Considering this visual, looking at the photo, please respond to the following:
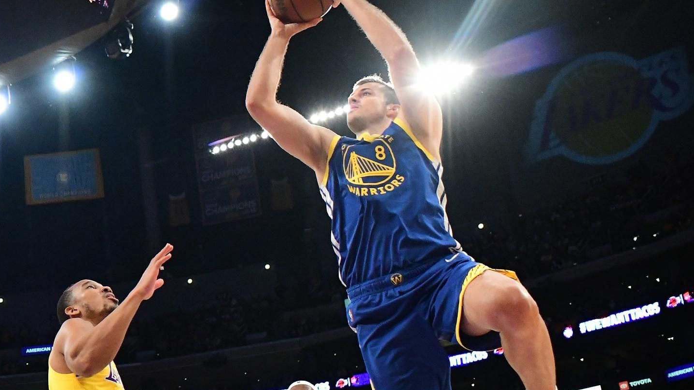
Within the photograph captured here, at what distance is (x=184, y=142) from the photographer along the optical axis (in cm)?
2683

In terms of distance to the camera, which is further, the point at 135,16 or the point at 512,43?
the point at 512,43

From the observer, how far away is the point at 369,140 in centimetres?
359

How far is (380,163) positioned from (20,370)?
24.4 meters

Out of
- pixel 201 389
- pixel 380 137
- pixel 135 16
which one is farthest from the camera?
pixel 201 389

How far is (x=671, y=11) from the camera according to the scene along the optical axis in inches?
907

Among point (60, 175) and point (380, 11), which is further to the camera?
point (60, 175)

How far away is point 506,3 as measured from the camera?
22763mm

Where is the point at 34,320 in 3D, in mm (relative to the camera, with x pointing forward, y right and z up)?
(27050, -11974, -4806)

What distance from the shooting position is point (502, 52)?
2399 centimetres

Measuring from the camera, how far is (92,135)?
26800 mm

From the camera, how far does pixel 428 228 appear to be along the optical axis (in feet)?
10.8

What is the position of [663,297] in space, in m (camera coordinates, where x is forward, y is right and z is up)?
(19.41, 8.38, -2.73)

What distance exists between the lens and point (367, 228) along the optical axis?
3.42m

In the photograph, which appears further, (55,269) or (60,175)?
(55,269)

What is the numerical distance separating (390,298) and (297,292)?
902 inches

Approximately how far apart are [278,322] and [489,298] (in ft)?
74.1

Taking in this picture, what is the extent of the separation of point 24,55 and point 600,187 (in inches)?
698

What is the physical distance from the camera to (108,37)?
49.7ft

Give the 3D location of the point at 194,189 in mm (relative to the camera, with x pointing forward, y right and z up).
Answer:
(26769, -5697, 198)

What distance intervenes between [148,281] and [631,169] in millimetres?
21601

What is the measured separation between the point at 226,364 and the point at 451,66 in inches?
491

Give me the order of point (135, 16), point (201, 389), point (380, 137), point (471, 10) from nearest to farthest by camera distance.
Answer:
point (380, 137) < point (135, 16) < point (471, 10) < point (201, 389)
